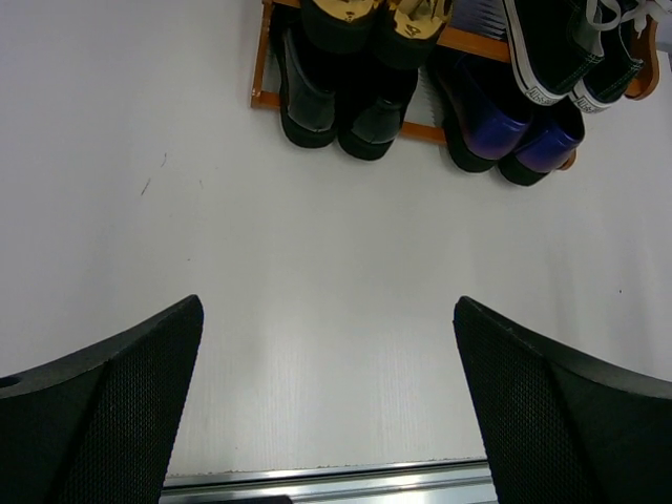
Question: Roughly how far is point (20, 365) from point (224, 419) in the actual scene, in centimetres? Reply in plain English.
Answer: Somewhere around 21.7cm.

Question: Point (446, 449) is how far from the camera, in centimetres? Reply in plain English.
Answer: 51.5cm from the camera.

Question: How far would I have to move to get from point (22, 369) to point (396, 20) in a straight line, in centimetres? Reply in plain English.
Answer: Straight line: 51.2cm.

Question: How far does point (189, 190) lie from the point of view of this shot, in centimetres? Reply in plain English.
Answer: Point (189, 190) sits about 50.3cm away.

